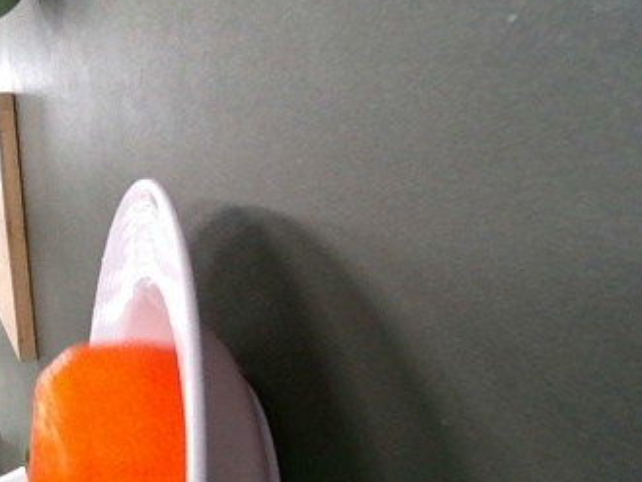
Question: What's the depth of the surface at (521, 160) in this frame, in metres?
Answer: 0.120

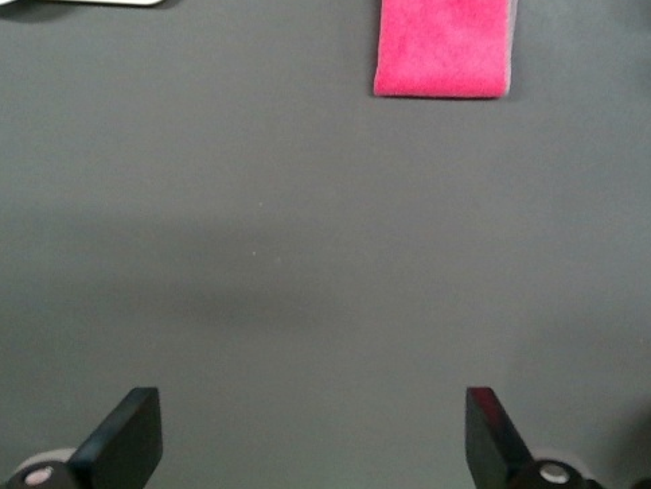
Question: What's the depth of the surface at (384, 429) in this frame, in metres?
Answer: 0.580

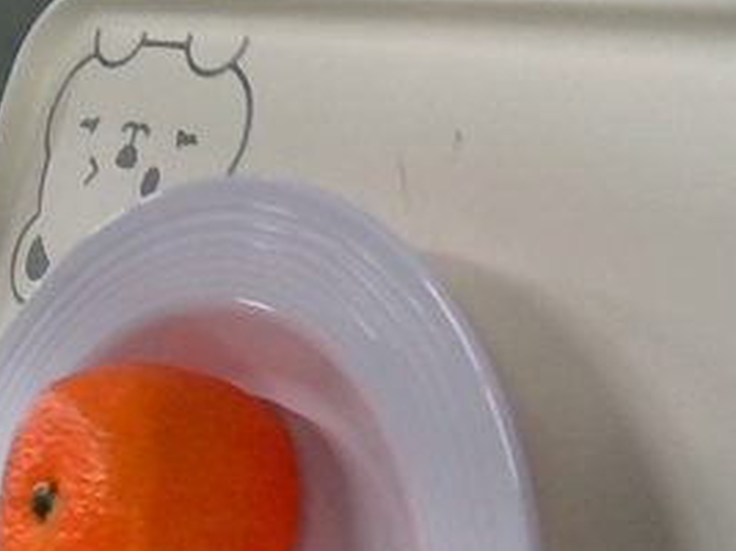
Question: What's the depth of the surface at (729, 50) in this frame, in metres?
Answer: 0.226

